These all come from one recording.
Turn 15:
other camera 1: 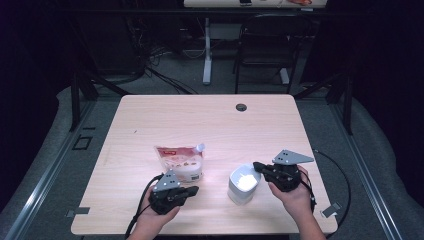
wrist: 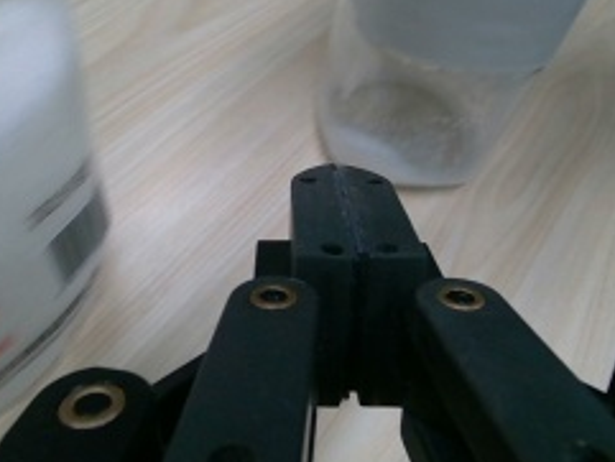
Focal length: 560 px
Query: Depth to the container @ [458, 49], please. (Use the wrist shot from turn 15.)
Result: 18.3 centimeters.
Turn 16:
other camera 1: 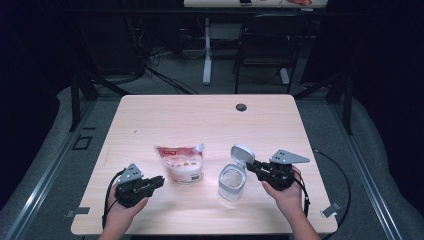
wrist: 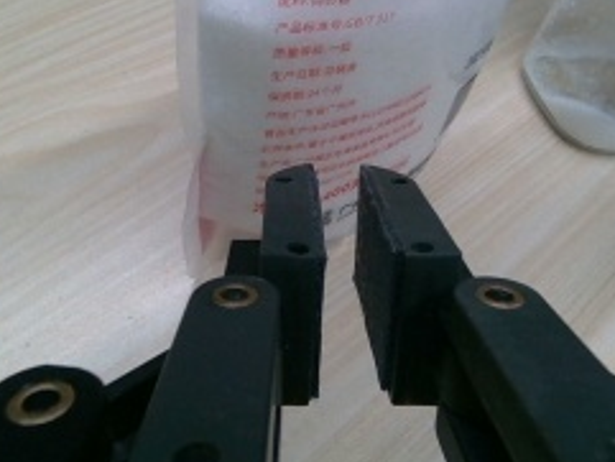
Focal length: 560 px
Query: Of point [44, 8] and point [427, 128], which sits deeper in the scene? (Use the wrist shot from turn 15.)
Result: Point [427, 128].
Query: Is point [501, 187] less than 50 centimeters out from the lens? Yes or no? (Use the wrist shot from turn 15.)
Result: Yes.
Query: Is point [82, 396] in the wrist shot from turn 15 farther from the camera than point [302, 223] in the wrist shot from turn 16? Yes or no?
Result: No.
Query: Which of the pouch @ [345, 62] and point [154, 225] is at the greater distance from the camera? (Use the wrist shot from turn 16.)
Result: Point [154, 225].
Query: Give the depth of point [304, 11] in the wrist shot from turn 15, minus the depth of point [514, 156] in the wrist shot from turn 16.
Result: 6.1 centimeters.
